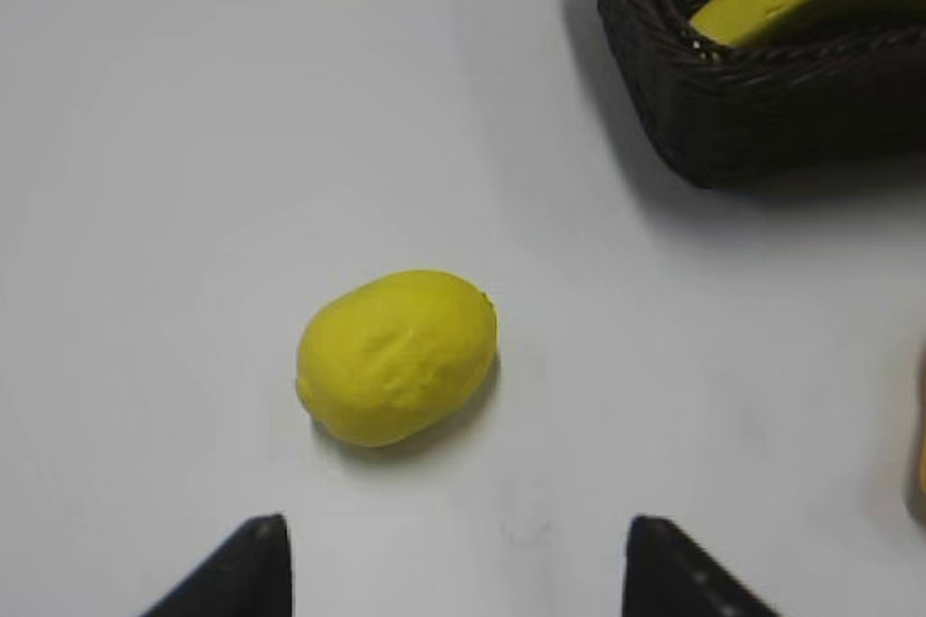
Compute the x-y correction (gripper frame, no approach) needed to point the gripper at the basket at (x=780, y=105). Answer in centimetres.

Right 13.5 centimetres, up 4.6 centimetres.

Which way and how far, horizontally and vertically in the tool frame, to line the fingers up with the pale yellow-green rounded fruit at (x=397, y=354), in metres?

Left 0.020 metres, down 0.041 metres.

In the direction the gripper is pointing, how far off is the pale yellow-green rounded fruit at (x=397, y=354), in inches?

7.9 inches.

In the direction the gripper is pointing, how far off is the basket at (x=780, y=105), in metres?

0.260 metres.

